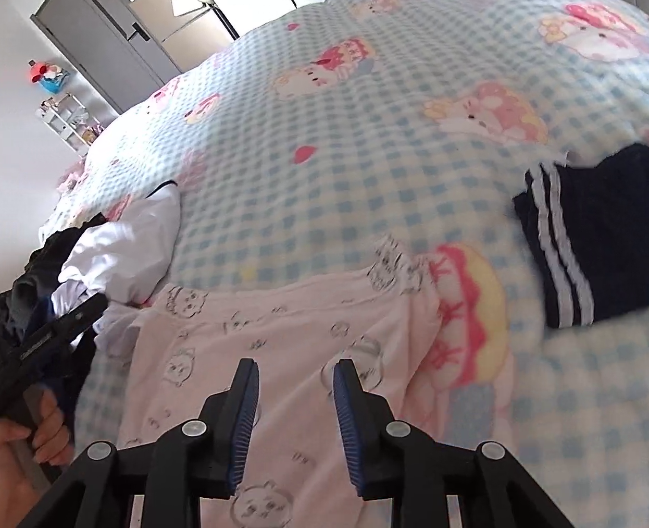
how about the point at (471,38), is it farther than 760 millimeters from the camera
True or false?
False

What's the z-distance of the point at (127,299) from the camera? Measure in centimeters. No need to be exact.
Approximately 34 centimeters

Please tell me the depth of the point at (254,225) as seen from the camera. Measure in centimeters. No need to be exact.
Approximately 36 centimeters

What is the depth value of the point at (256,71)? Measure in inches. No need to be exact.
Approximately 26 inches

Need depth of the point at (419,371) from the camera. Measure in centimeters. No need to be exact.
Approximately 19 centimeters

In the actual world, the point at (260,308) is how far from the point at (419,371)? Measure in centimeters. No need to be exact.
Approximately 15 centimeters

